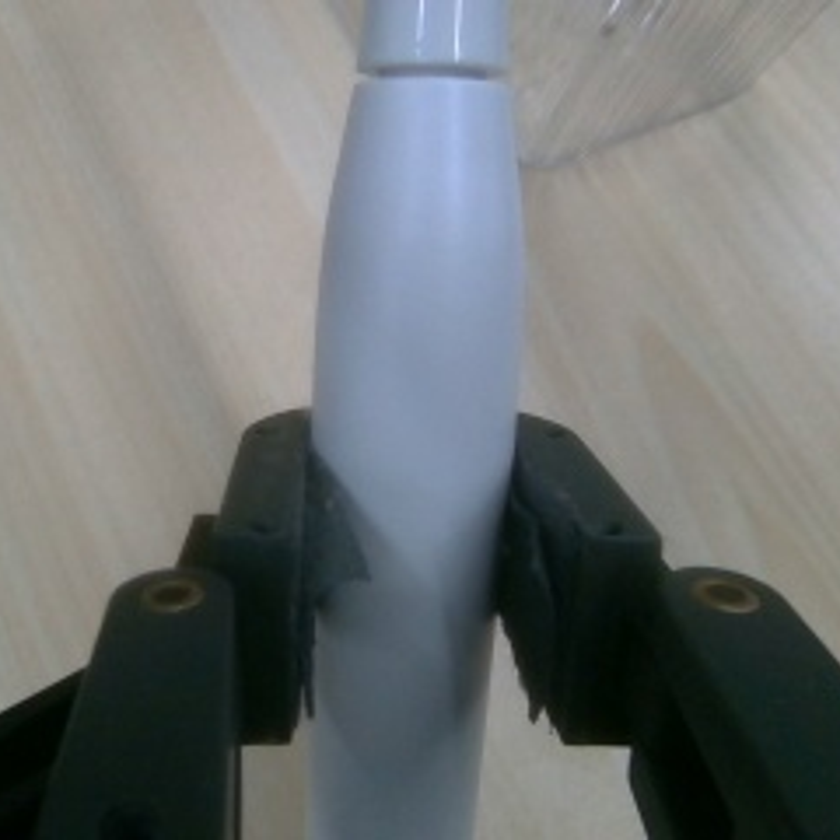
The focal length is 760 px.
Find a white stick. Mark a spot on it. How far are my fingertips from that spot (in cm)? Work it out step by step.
Where the fingertips would meet: at (391, 464), depth ≈ 11.2 cm
White stick: at (421, 257), depth ≈ 8.1 cm
Ahead = object depth - fingertip depth = 8.1 - 11.2 = -3.1 cm
Right of the fingertips ≈ 0.1 cm
Down from the fingertips ≈ -2.4 cm
Distance = sqrt(ahead^2 + right^2 + down^2) = sqrt((-3.1)^2 + 0.1^2 + (-2.4)^2) = 3.9 cm
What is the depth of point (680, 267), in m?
0.20
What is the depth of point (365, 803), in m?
0.10
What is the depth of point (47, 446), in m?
0.18
